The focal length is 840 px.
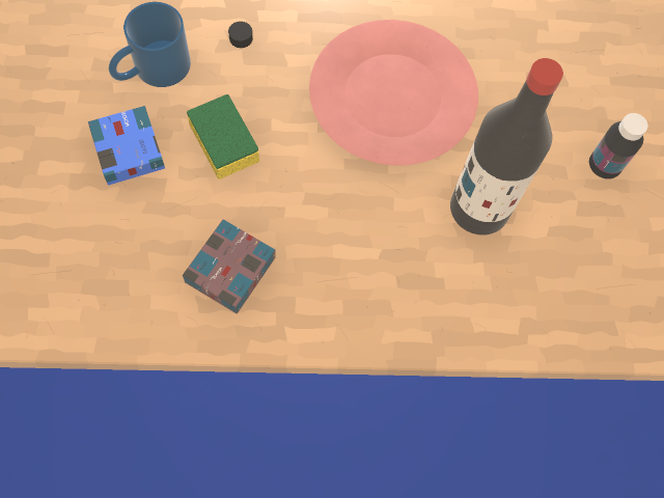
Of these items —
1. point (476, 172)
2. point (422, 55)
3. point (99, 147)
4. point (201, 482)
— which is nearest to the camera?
point (476, 172)

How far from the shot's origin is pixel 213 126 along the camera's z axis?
3.435 feet

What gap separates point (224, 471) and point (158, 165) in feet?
2.268

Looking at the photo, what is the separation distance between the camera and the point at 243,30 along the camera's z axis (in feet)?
3.688

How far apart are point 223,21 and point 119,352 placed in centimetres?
47.4

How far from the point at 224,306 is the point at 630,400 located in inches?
37.22

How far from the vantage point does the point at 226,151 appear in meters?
1.034

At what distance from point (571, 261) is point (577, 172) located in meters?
0.125

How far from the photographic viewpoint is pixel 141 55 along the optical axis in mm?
1044

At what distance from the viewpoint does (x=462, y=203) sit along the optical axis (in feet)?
3.302

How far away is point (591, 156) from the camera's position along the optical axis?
3.549 ft

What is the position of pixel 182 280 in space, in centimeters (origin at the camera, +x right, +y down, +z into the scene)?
(-17.9, 3.8, 100.7)

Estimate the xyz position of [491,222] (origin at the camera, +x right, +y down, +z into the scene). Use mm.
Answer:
(191, -32, 1011)

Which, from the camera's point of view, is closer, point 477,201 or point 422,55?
point 477,201

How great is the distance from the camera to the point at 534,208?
1063 millimetres

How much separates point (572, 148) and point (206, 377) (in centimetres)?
81.9

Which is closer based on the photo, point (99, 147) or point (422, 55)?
point (99, 147)

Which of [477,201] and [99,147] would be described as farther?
[99,147]

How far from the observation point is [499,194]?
939mm

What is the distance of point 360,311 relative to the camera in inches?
39.46

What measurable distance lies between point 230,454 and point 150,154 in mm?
696

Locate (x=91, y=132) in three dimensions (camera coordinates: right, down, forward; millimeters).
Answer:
(-298, -145, 1046)

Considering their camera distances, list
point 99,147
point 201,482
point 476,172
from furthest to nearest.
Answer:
1. point 201,482
2. point 99,147
3. point 476,172
